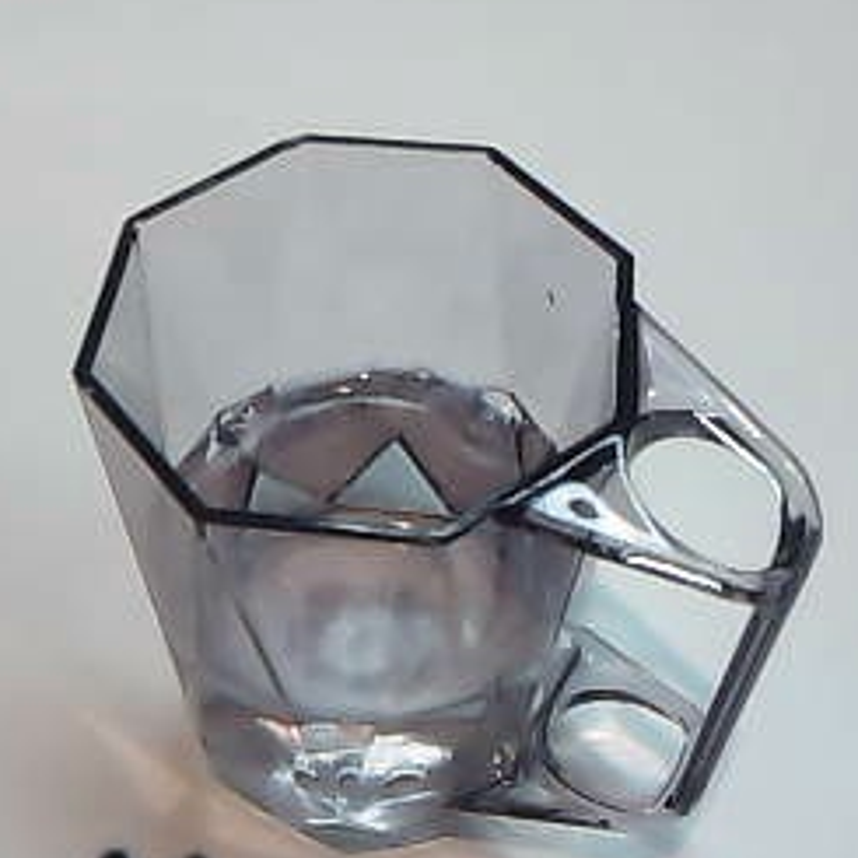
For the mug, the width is 3 in.
